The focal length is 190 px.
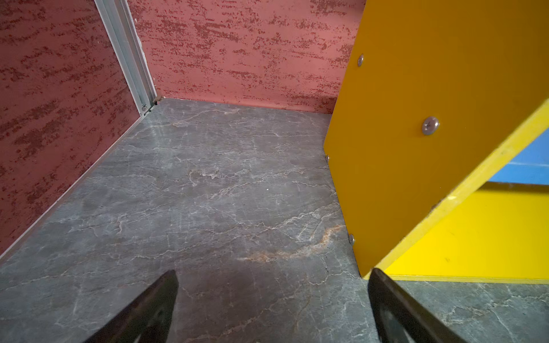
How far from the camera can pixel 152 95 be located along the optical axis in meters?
0.43

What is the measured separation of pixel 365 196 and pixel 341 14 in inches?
12.14

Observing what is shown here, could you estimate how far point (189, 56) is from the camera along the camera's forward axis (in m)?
0.39

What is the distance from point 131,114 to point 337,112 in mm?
422

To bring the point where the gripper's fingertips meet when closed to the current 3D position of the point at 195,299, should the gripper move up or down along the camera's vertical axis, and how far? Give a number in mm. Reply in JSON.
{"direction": "down", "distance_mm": 54}

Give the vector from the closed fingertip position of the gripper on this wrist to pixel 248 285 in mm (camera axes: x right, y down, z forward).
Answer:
(-21, 49, 84)

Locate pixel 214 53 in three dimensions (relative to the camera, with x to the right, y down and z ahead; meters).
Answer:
(-0.115, -0.215, 0.381)

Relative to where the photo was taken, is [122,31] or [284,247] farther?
[122,31]

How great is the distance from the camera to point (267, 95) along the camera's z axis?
16.89 inches

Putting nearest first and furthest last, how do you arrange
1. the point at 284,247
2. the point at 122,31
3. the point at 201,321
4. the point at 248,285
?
the point at 201,321 < the point at 248,285 < the point at 284,247 < the point at 122,31

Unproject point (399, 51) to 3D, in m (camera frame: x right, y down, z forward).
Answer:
(0.098, -0.085, 0.148)

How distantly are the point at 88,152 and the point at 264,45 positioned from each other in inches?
13.94

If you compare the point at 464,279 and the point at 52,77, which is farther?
the point at 52,77

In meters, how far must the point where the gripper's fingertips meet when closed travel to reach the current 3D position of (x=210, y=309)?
0.10

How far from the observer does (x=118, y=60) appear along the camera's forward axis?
1.190 feet

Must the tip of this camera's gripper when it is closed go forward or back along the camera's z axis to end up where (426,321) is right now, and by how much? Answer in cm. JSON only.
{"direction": "back", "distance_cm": 3.1}

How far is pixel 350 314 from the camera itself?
0.17 meters

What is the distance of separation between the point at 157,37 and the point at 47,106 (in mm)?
210

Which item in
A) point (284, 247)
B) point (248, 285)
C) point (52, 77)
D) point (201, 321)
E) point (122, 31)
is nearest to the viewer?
point (201, 321)

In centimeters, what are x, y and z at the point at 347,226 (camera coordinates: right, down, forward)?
(8.7, 6.1, 22.4)

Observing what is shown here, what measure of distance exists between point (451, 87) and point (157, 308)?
0.575 feet

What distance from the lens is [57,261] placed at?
0.590 ft

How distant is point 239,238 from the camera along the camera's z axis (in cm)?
20.9

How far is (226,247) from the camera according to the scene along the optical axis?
201 millimetres

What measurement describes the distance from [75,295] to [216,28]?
396 mm

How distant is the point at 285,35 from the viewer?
1.162 feet

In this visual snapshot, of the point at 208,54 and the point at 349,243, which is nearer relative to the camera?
the point at 349,243
